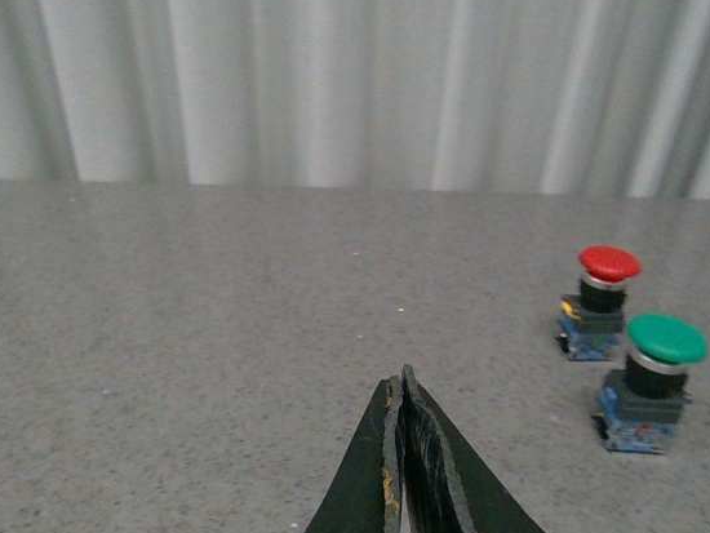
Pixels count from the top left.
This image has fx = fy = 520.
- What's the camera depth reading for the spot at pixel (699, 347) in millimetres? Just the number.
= 266
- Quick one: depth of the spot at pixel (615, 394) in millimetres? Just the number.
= 295
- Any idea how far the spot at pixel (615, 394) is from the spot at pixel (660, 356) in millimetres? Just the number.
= 41
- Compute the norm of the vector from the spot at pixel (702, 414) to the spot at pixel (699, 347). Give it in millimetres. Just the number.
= 90
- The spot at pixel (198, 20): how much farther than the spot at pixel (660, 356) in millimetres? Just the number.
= 339
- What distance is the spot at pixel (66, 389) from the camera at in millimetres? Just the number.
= 330
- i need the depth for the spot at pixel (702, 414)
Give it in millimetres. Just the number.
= 325
